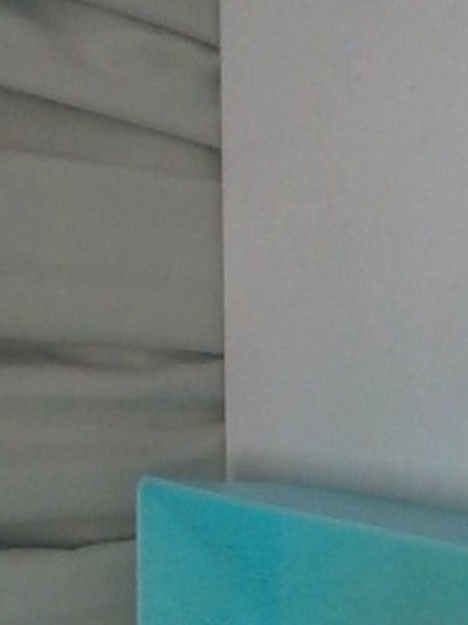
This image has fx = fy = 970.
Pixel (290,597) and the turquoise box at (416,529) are 10.5 in apart.
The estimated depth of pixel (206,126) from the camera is 26.7 in.
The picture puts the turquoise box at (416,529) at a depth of 14.0 in.
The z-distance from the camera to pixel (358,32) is 22.7 in.
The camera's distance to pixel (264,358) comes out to 26.2 in.
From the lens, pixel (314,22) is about 24.7 in away.
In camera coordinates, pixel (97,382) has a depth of 24.1 in.
